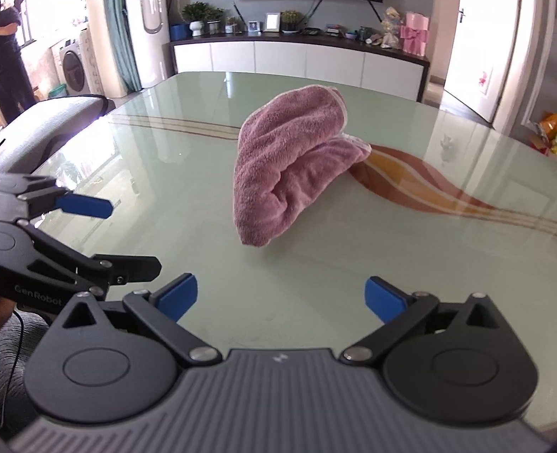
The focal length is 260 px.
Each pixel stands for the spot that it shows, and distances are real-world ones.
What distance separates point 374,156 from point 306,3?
6.243 ft

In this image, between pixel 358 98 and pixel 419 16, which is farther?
pixel 419 16

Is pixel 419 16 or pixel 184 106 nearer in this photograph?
pixel 184 106

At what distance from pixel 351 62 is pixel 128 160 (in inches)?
62.21

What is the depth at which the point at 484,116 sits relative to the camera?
1775 mm

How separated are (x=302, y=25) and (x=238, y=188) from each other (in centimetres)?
205.4

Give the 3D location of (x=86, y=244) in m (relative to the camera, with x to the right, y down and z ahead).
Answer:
(-0.248, 0.027, 0.276)

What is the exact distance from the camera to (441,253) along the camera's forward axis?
0.27 metres

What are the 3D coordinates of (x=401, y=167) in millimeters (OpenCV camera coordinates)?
(192, -90, 375)

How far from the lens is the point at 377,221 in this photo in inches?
11.90

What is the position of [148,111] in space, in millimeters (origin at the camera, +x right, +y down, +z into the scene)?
(-318, -277, 544)

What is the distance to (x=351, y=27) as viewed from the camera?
149.4cm

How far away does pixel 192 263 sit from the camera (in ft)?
0.87

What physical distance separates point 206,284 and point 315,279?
0.348ft

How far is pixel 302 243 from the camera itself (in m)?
0.28

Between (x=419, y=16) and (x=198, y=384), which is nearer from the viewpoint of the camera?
(x=198, y=384)

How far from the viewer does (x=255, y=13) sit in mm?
1641

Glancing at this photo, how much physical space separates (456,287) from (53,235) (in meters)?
0.53

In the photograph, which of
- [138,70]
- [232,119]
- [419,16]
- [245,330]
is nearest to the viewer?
[245,330]

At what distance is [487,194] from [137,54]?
104.65 inches

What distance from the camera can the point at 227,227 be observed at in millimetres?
298

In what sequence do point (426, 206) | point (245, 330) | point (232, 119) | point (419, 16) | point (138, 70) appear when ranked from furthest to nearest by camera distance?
point (138, 70) → point (419, 16) → point (232, 119) → point (426, 206) → point (245, 330)

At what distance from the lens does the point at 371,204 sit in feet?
1.05
